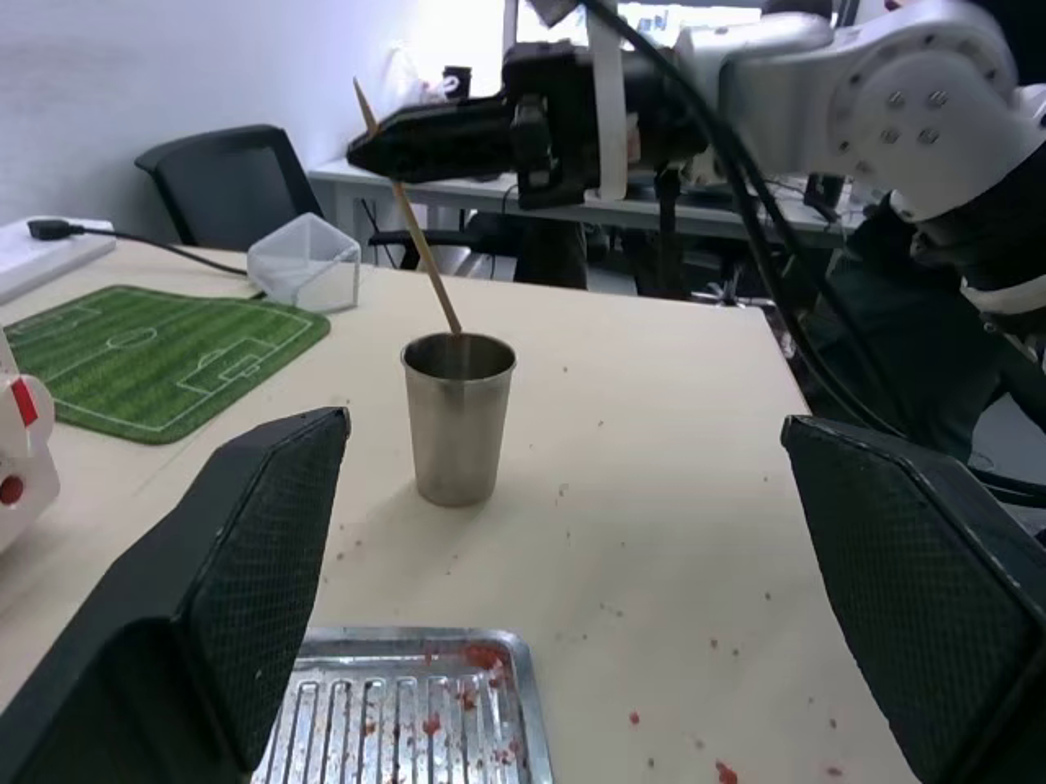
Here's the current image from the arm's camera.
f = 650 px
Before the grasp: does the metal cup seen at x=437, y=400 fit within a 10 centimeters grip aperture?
yes
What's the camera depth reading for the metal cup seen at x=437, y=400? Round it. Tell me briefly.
Measured from the camera, the metal cup seen at x=437, y=400 is 32 centimeters away.
